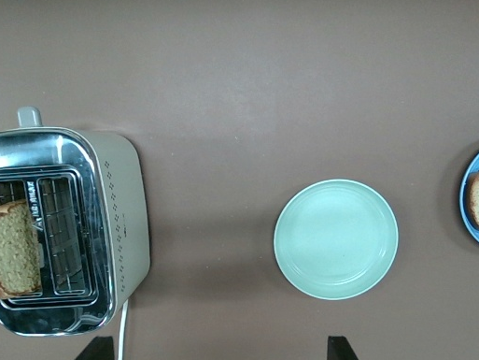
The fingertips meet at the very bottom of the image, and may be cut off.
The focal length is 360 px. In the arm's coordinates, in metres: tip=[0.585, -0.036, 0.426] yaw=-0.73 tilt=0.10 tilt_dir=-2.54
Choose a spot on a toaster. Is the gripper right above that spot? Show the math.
Toaster: pixel (120, 222)
Going straight down, the gripper lands at: (245, 195)
Gap right in the image ≈ -0.156 m
Gap up in the image ≈ -0.010 m
Image right, in the arm's axes = (cos(yaw), sin(yaw)) = (cos(-0.73), sin(-0.73)) = (0.745, -0.667)
Image up, in the arm's axes = (-sin(yaw), cos(yaw)) = (0.667, 0.745)
Move = gap right · image right + gap up · image up = -0.156 · (0.745, -0.667) + (-0.010) · (0.667, 0.745) = (-0.123, 0.097) m
New position = tip + move = (0.585, -0.036) + (-0.123, 0.097) = (0.462, 0.061) m
Length of the move = √((-0.123)² + 0.097²) = 0.157 m
Lined up (within 0.02 m)? 0.157 ≥ 0.02, so no
